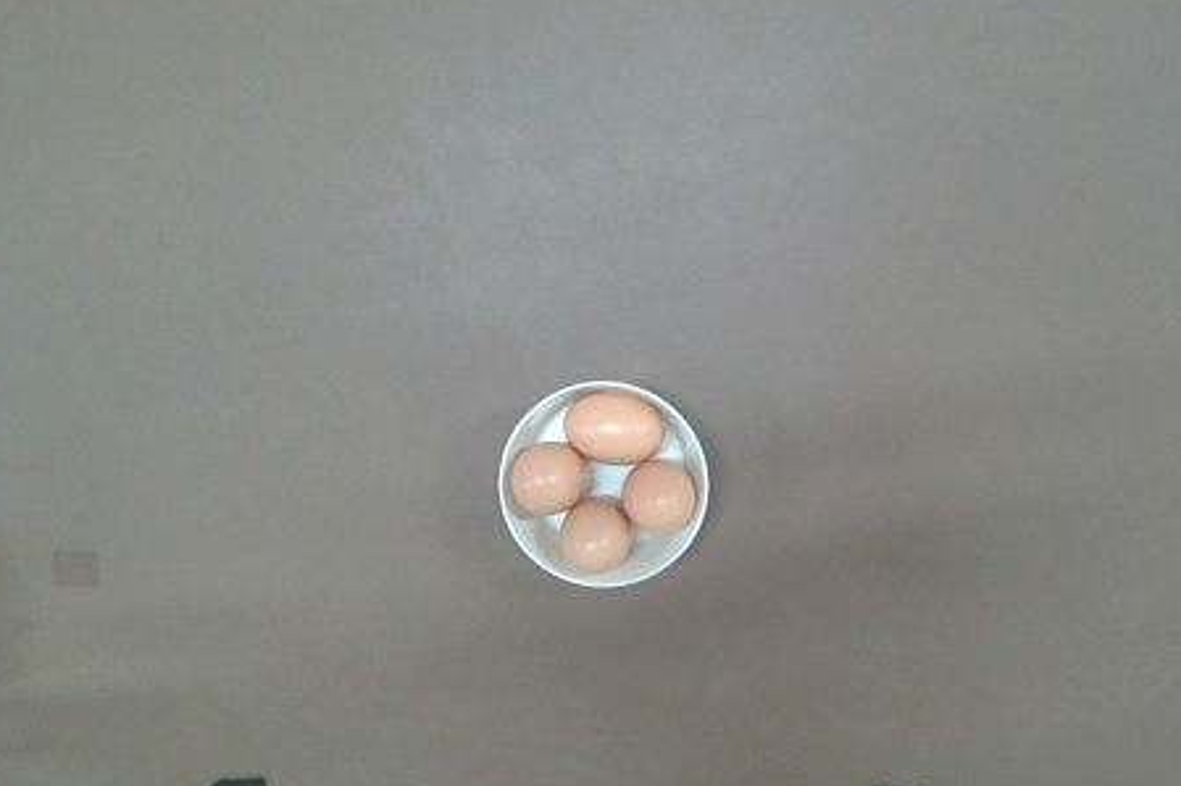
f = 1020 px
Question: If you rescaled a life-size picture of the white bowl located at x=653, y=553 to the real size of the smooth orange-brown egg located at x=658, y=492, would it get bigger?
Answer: no

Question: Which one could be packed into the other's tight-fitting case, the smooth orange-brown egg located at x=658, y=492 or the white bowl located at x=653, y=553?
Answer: the smooth orange-brown egg

